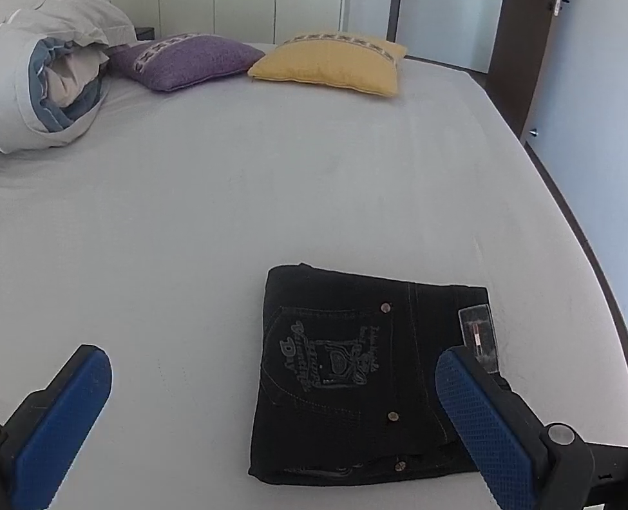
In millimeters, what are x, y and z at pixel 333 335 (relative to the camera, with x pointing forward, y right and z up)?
(412, 21, -84)

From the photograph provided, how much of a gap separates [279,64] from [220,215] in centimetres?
65.5

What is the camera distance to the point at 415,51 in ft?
10.886

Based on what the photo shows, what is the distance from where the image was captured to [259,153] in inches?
29.35

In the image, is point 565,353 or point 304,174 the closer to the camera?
point 565,353

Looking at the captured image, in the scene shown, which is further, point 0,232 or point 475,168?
point 475,168

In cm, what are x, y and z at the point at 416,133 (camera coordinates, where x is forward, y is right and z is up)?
(87.5, 24.1, 27.7)

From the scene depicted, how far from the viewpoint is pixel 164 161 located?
70.1cm

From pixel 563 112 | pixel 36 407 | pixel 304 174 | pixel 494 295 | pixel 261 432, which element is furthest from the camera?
pixel 563 112

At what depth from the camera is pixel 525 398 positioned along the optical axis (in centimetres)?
38.7

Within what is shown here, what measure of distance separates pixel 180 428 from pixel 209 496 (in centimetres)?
7.6

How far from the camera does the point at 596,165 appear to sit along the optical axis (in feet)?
4.838

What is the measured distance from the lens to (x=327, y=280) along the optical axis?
1.498 ft

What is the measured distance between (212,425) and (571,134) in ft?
6.966

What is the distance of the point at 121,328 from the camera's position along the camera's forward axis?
0.423m

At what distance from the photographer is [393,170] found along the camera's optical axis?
2.422 feet

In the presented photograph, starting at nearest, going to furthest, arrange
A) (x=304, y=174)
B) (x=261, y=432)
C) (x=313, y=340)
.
(x=261, y=432) → (x=313, y=340) → (x=304, y=174)

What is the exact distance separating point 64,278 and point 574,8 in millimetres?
2498

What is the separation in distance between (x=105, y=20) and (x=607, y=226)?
1.994 metres

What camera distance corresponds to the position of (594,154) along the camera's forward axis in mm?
1486

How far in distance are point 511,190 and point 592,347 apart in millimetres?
378

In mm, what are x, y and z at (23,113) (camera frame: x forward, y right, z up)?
(556, -528, 259)
